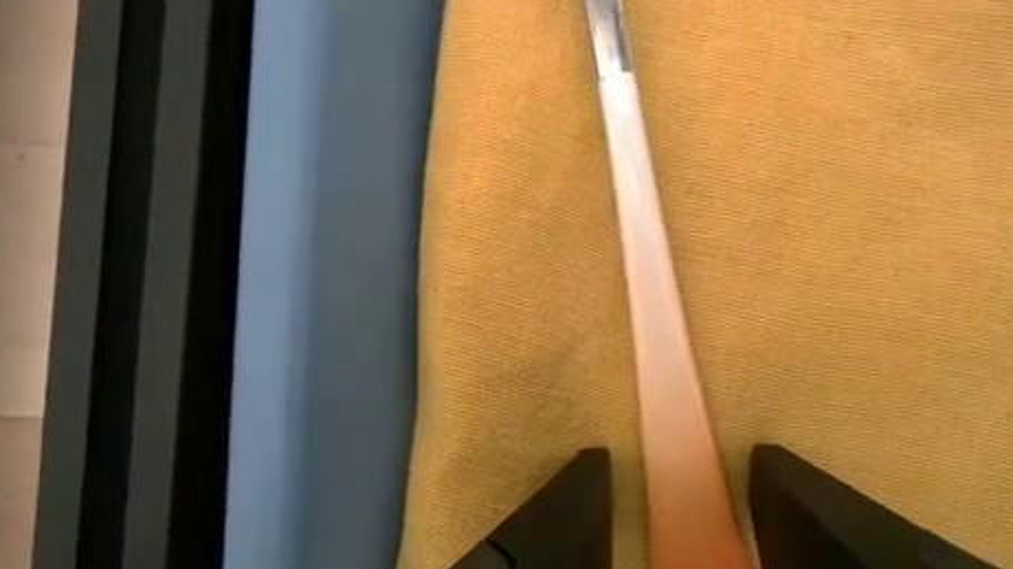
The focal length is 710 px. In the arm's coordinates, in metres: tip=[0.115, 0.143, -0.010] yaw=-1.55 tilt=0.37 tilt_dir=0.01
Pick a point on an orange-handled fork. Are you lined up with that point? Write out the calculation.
Orange-handled fork: pixel (658, 407)
Spot straight below the gripper: (673, 470)
Gap right in the image ≈ -0.003 m
Gap up in the image ≈ 0.010 m
Image right, in the arm's axes = (cos(yaw), sin(yaw)) = (cos(-1.55), sin(-1.55)) = (0.021, -1.000)
Image up, in the arm's axes = (-sin(yaw), cos(yaw)) = (1.000, 0.021)
Move = gap right · image right + gap up · image up = -0.003 · (0.021, -1.000) + 0.010 · (1.000, 0.021) = (0.010, 0.003) m
Goal = tip + move = (0.115, 0.143) + (0.010, 0.003) = (0.125, 0.146) m
Length of the move = √(0.010² + 0.003²) = 0.010 m
Lined up (within 0.02 m)? 0.010 < 0.02, so yes
